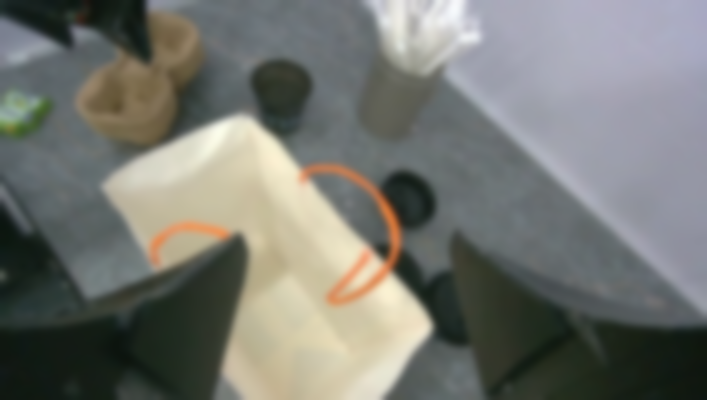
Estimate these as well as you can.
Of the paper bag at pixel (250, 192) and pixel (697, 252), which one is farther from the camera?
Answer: The farther one is pixel (697, 252).
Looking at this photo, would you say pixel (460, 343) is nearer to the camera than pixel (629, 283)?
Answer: yes
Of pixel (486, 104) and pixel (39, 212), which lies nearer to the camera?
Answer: I'd say pixel (39, 212).
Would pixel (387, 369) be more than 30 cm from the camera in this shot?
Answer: no
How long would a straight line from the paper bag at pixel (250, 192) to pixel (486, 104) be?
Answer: roughly 54.9 cm
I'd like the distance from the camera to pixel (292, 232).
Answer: 37.9 cm, roughly.
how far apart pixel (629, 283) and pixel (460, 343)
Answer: Looks like 40.2 cm.
